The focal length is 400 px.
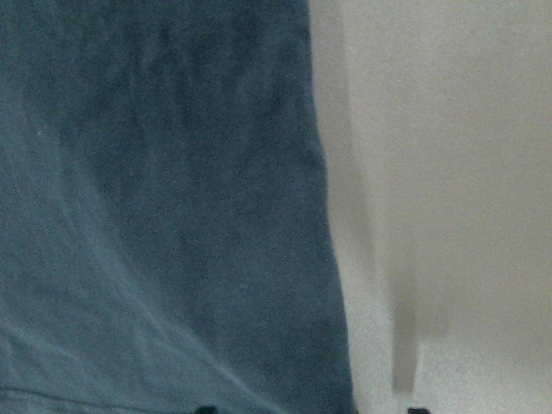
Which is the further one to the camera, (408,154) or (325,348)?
(325,348)

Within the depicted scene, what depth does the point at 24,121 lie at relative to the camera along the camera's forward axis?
0.523 ft

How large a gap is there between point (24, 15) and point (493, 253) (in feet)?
0.620

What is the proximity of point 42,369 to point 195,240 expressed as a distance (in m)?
0.120

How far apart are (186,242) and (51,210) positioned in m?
0.063

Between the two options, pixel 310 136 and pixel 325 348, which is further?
pixel 325 348

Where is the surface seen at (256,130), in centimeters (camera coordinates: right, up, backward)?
(-0.7, 2.6, -14.0)

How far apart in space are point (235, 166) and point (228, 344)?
0.243 feet

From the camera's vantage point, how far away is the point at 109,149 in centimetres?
15.3

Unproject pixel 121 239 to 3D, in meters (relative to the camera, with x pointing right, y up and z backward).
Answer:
(-0.063, -0.014, -0.161)

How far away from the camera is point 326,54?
0.426ft

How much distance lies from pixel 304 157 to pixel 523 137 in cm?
6.8

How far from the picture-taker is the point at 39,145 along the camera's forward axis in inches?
6.33

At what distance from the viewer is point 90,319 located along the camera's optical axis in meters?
0.185

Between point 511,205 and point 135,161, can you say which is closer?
point 511,205

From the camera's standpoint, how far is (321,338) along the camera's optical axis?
158 mm

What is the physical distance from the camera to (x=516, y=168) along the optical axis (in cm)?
12.5

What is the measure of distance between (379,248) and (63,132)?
0.129m

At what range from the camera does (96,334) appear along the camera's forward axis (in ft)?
0.613

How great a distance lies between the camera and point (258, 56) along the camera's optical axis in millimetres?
132

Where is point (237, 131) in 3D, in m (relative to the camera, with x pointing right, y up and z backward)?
(-0.014, 0.026, -0.141)
